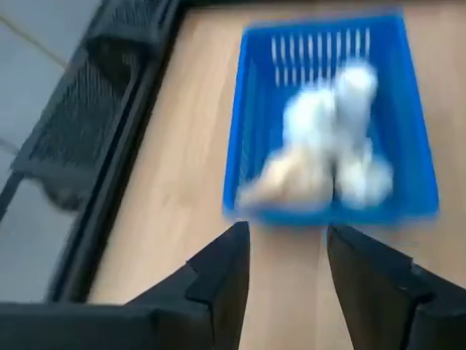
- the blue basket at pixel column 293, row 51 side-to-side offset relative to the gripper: 0.6 inches right.
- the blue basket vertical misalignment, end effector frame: 2.6 inches up.
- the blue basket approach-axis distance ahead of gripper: 6.9 inches.
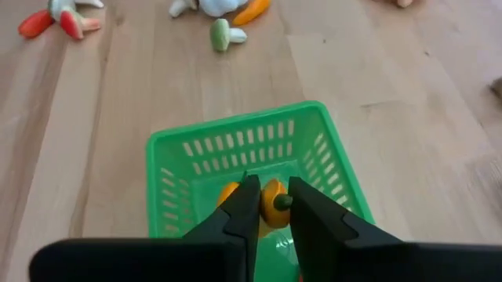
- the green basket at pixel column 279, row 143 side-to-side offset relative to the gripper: 0.3 inches right.
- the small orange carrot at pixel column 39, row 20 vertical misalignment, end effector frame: 3.3 inches up.
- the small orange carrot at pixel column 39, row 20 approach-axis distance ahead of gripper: 8.2 inches.
